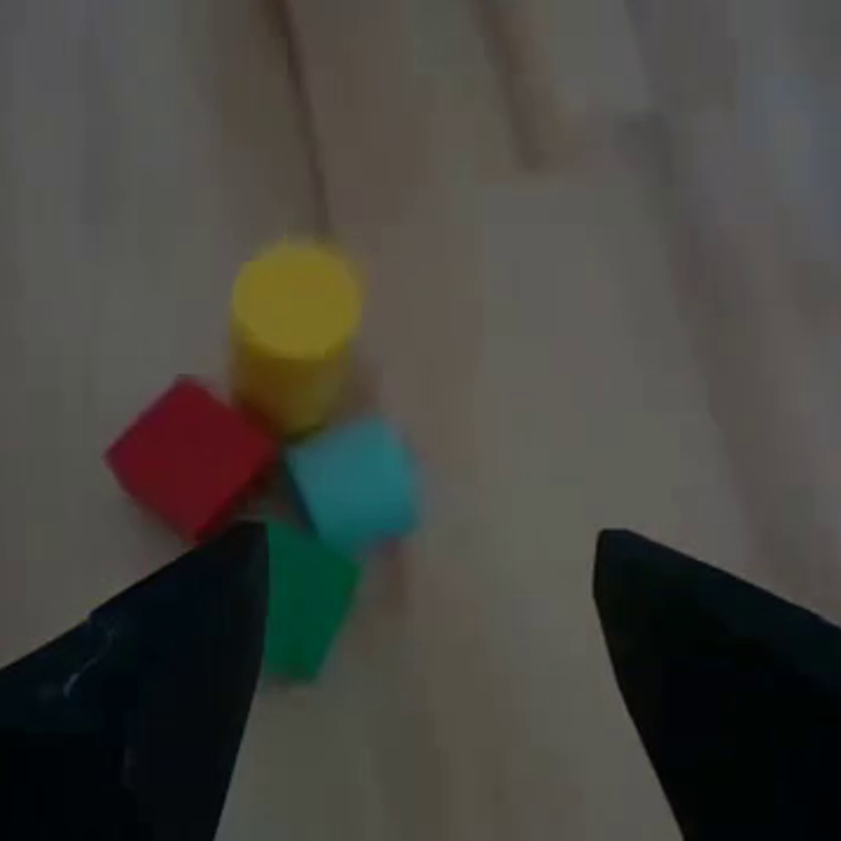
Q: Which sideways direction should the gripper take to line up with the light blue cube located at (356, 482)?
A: left
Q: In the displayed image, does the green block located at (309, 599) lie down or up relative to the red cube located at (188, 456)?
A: down
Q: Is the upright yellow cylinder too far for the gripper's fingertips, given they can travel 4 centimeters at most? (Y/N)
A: Y
